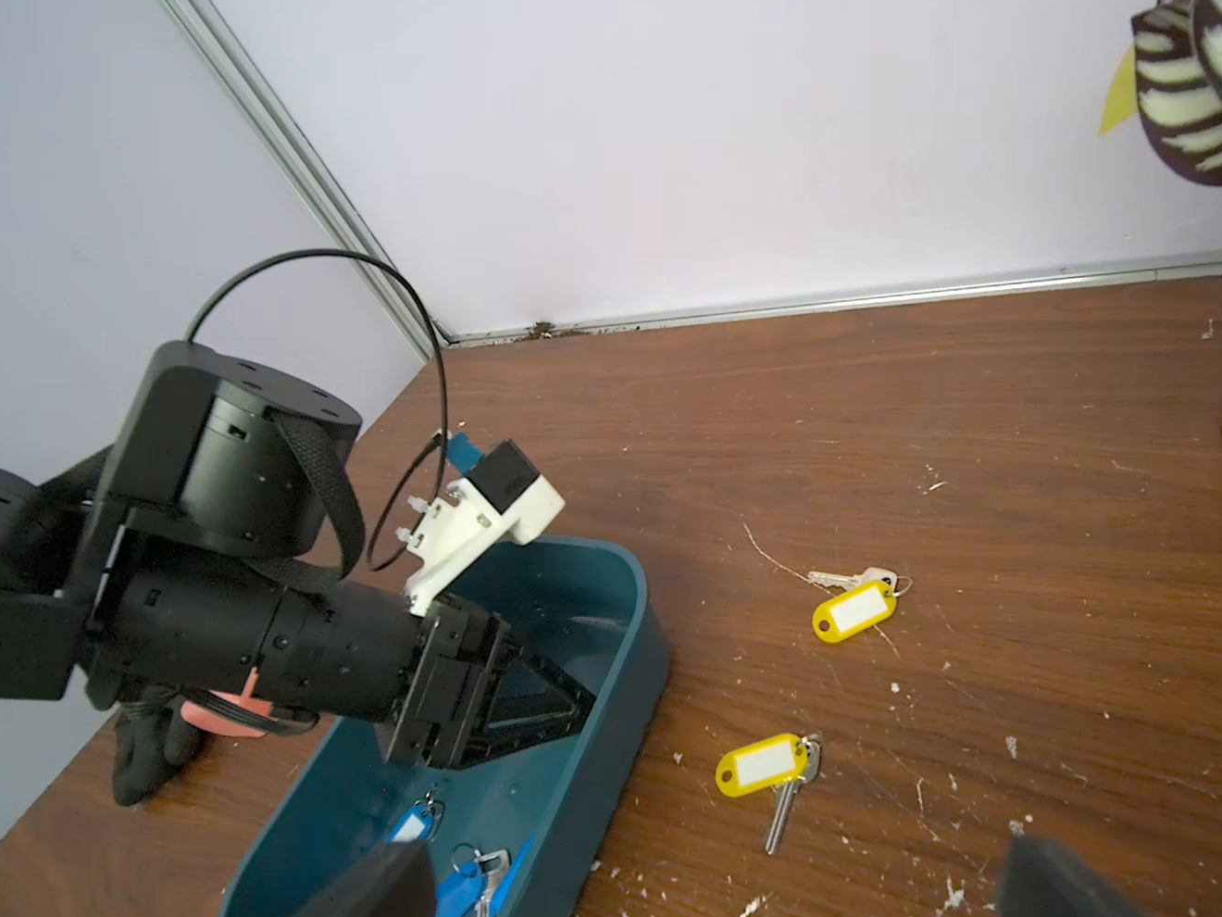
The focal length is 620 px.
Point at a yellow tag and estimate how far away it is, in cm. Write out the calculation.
Location: (863, 607)
Endpoints: (814, 630), (892, 593)
Size in the image = √((892 − 814)² + (630 − 593)²) = 86 px
Physical size ≈ 4.9 cm
Depth = focal length × physical size / size in the image = 620 × 4.9 / 86 = 35.3 cm
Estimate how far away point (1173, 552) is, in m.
0.32
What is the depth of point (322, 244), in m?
0.76
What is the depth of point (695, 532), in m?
0.46
